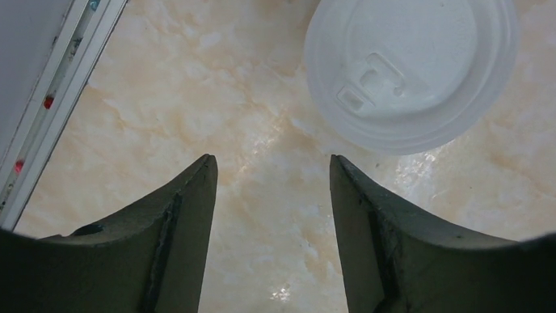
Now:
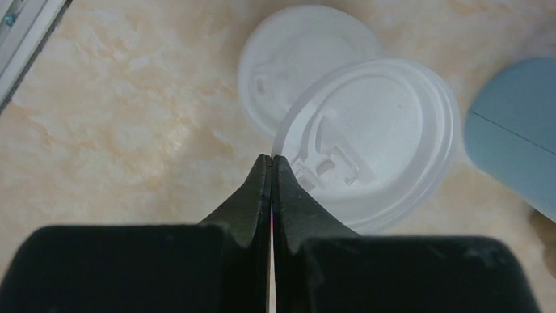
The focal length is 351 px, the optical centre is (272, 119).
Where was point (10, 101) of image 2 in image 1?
[87, 83]
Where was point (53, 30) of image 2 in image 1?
[125, 6]
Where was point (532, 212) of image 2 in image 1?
out of view
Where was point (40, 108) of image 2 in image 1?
[114, 91]
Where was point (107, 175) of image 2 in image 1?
[178, 165]
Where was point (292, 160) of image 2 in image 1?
moved
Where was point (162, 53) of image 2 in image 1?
[235, 27]
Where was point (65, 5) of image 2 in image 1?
out of view
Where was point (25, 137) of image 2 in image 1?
[100, 120]
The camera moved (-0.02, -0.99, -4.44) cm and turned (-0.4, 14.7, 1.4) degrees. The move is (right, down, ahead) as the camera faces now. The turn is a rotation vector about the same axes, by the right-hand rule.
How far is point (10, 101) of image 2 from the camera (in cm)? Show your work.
In image 1: (87, 83)
Lens distortion: small
Corrected for the turn = (87, 83) rotated by (0.4, -14.7, -1.4) degrees = (-51, 80)
Shift in x = -51 − 10 = -61 px
Pixels from centre = -51 − 272 = -323 px
Depth = (focal length × move right − pixels from centre × move ahead) / shift = (351 × (-0.02) − (-323) × (-4.44)) / (-61) = (-7.02 − 1434.12) / (-61) = -1441.14 / (-61) = 23.6 cm
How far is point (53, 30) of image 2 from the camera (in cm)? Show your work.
In image 1: (125, 6)
Lens distortion: small
Corrected for the turn = (125, 6) rotated by (0.4, -14.7, -1.4) degrees = (-1, -10)
Shift in x = -1 − 53 = -54 px
Pixels from centre = -1 − 272 = -273 px
Depth = (focal length × move right − pixels from centre × move ahead) / shift = (351 × (-0.02) − (-273) × (-4.44)) / (-54) = (-7.02 − 1212.12) / (-54) = -1219.14 / (-54) = 22.6 cm
